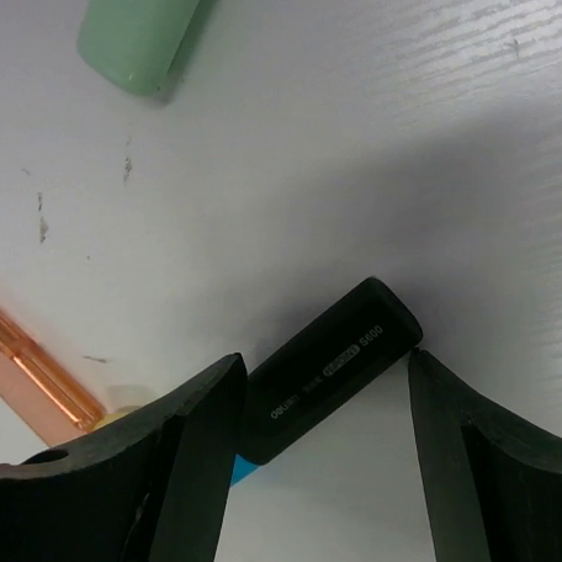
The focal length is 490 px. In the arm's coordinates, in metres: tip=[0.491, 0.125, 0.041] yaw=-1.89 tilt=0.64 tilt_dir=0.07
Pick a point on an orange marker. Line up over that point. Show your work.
Orange marker: pixel (47, 397)
Where the gripper would land: (326, 362)
Offset right in the picture: about -0.112 m
Offset up in the picture: about -0.027 m
Picture right, in the arm's axes = (cos(yaw), sin(yaw)) = (cos(-1.89), sin(-1.89)) = (-0.314, -0.949)
Picture up, in the arm's axes = (-sin(yaw), cos(yaw)) = (0.949, -0.314)
Move = offset right * picture right + offset up * picture up = -0.112 * (-0.314, -0.949) + (-0.027) * (0.949, -0.314) = (0.010, 0.115) m
Target = tip + move = (0.491, 0.125) + (0.010, 0.115) = (0.501, 0.240) m
Length of the move = sqrt(0.010^2 + 0.115^2) = 0.115 m
Already lined up (within 0.02 m)? 0.115 >= 0.02, so no
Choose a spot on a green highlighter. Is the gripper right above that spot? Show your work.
Green highlighter: pixel (128, 37)
Where the gripper would land: (326, 362)
Offset right in the picture: about -0.049 m
Offset up in the picture: about 0.091 m
Picture right, in the arm's axes = (cos(yaw), sin(yaw)) = (cos(-1.89), sin(-1.89)) = (-0.314, -0.949)
Picture up, in the arm's axes = (-sin(yaw), cos(yaw)) = (0.949, -0.314)
Move = offset right * picture right + offset up * picture up = -0.049 * (-0.314, -0.949) + 0.091 * (0.949, -0.314) = (0.102, 0.018) m
Target = tip + move = (0.491, 0.125) + (0.102, 0.018) = (0.593, 0.143) m
Length of the move = sqrt(0.102^2 + 0.018^2) = 0.104 m
Lined up (within 0.02 m)? 0.104 >= 0.02, so no
